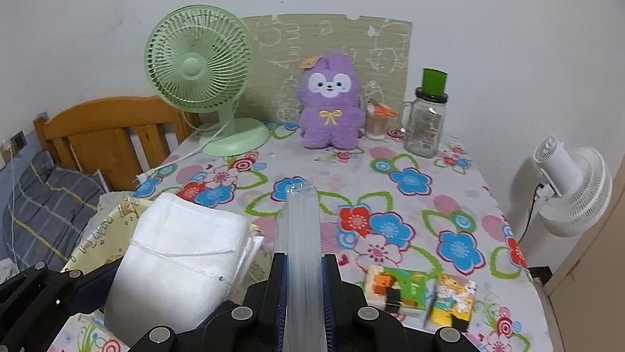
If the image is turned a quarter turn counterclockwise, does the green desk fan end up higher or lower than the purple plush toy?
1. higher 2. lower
2.
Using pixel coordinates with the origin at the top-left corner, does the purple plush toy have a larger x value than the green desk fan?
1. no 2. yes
2.
